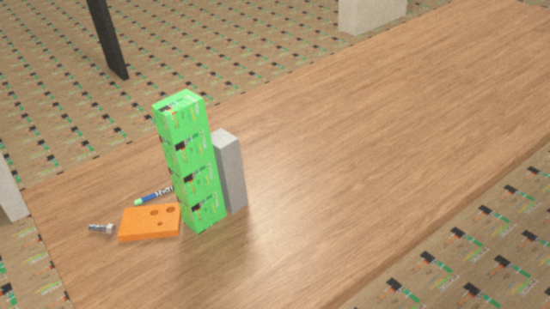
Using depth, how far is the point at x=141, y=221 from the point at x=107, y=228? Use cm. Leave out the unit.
5.1

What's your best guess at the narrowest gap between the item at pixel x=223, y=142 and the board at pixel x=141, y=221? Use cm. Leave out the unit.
5.6

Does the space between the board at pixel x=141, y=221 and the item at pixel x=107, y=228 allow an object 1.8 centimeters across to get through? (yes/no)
No.

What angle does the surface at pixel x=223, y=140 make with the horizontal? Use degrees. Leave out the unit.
0

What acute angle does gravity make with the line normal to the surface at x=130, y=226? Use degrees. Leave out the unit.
0

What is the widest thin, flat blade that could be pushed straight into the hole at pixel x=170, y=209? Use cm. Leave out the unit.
1.5

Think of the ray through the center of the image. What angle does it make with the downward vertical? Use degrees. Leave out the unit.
52

